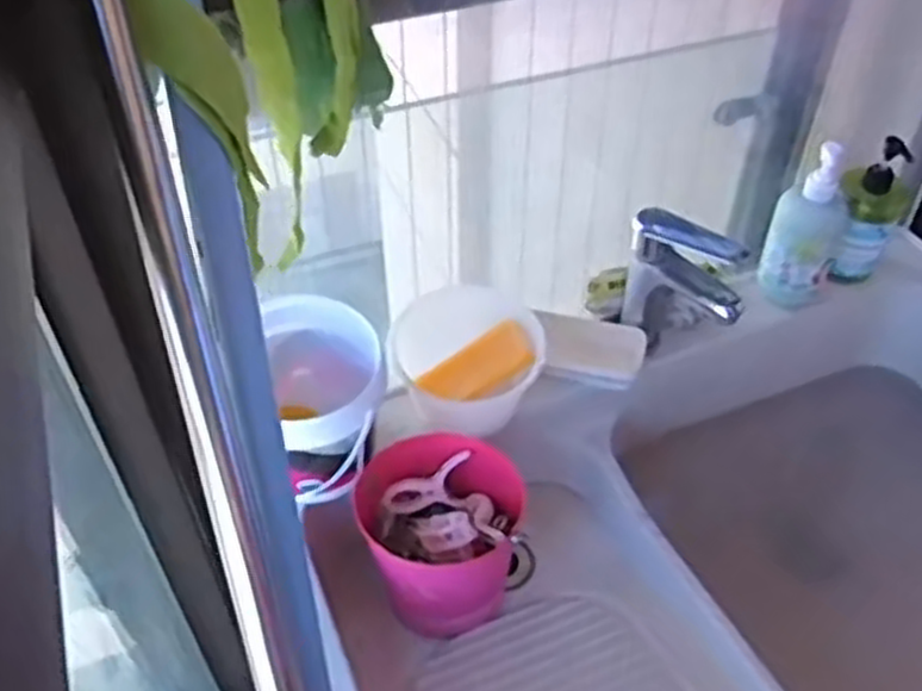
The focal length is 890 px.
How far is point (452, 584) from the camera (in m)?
0.799
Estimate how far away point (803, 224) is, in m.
0.933
